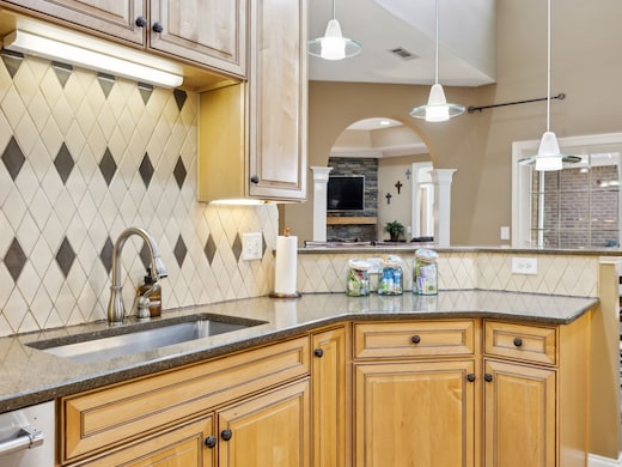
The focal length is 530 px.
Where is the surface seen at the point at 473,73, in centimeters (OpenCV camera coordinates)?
(163, -160, 522)

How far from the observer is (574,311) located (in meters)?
2.14

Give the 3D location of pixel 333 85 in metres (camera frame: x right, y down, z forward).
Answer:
(0.24, -1.60, 5.71)

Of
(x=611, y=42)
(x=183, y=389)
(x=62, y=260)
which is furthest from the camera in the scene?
(x=611, y=42)

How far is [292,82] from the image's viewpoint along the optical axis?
7.59 feet

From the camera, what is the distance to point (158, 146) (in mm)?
2150

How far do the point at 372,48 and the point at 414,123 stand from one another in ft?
4.93

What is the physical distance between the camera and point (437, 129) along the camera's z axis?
5835 mm

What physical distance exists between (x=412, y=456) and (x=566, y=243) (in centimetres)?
361

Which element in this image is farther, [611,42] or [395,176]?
[395,176]

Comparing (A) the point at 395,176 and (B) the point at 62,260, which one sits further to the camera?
(A) the point at 395,176

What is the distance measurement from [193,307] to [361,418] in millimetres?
839

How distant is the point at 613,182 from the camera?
4762 mm

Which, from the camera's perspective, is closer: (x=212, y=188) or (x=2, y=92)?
(x=2, y=92)

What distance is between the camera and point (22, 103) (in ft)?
5.67

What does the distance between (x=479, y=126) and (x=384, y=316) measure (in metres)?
4.09

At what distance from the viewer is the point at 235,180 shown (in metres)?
2.15

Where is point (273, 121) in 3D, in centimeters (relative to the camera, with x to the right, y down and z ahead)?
(-16, -47, 222)

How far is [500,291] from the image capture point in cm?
274

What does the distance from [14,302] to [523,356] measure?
1.86m

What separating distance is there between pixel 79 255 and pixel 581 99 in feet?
15.5

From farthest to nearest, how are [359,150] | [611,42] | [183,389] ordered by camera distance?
[359,150] → [611,42] → [183,389]

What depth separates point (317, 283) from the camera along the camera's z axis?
8.79 ft
